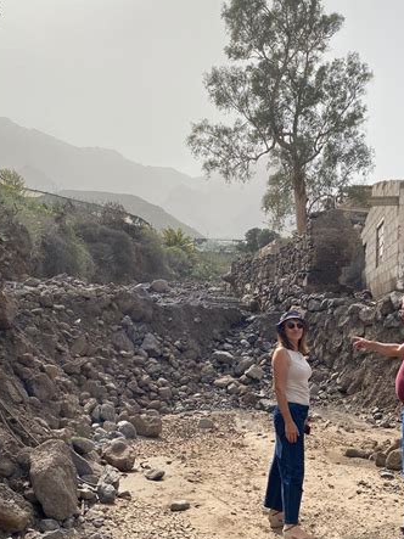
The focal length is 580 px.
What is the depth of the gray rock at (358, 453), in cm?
695.3
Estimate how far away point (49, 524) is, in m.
3.811
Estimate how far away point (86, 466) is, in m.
4.965
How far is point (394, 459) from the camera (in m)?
6.273
